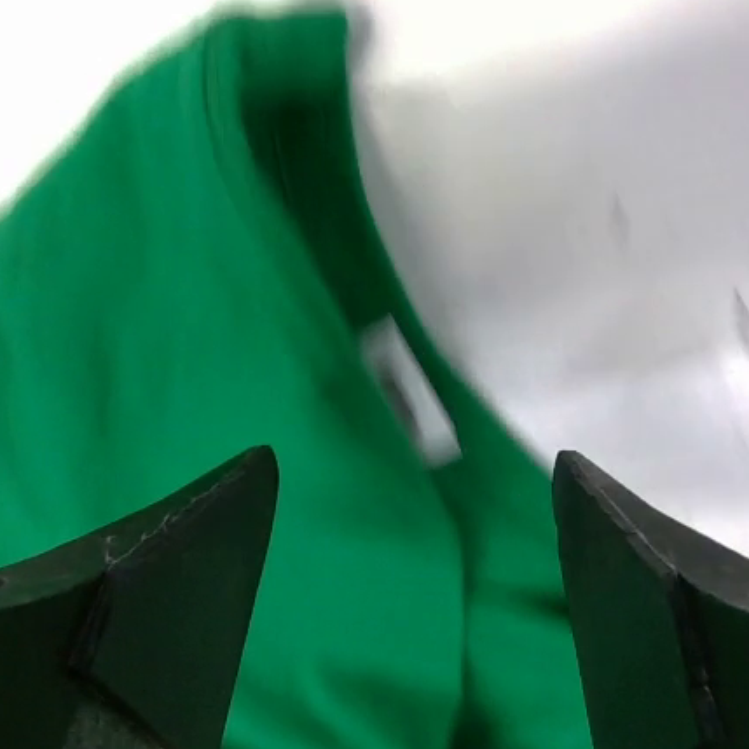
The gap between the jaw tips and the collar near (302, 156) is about 7.0 cm.
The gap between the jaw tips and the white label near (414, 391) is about 2.2 cm.
